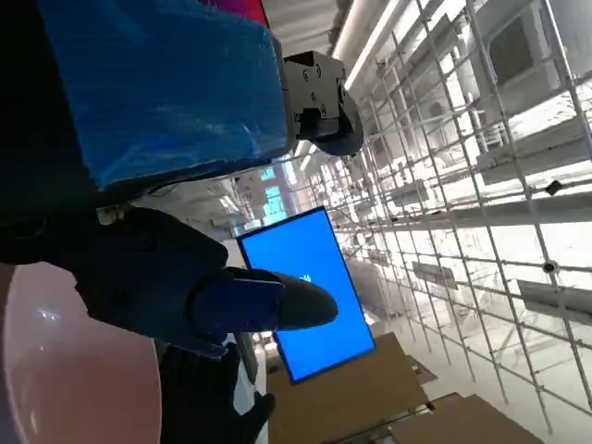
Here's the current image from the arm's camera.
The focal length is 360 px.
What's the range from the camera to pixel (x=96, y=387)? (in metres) 0.310 metres.
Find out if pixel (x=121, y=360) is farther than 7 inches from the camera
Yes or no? Yes.
